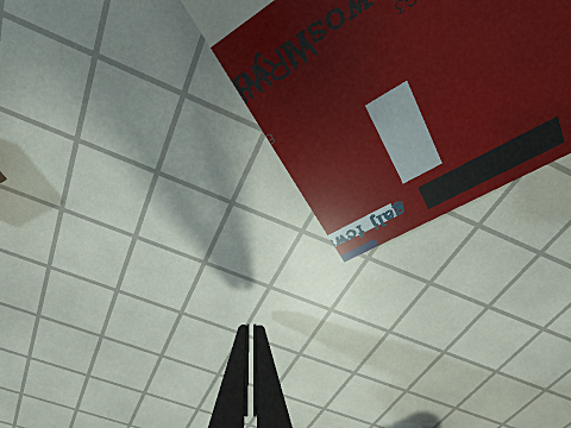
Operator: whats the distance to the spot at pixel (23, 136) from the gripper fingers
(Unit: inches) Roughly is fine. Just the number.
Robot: 5
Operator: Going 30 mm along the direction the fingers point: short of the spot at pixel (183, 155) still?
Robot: no
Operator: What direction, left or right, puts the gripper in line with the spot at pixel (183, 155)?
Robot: left
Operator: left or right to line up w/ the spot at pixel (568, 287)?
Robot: right
